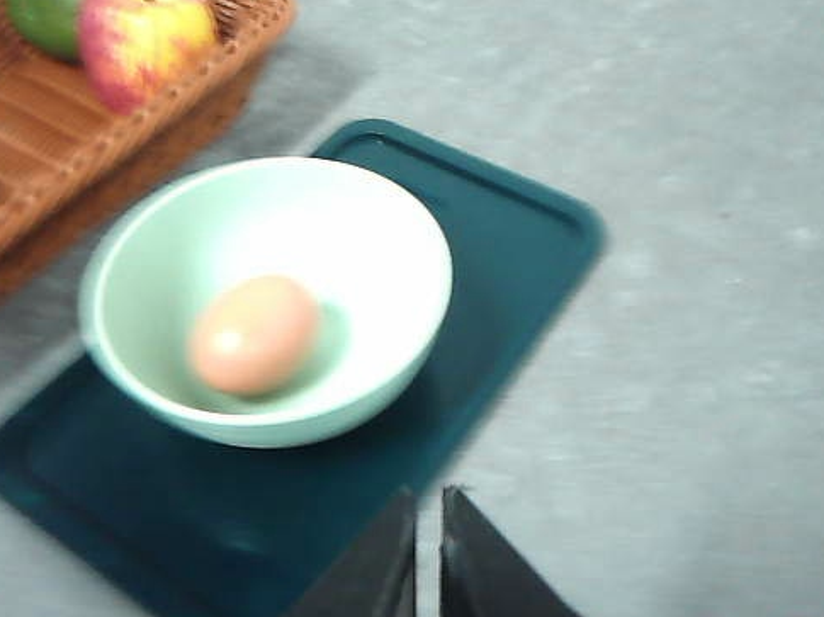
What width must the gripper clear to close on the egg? The estimated width of the egg is 5.4 cm.
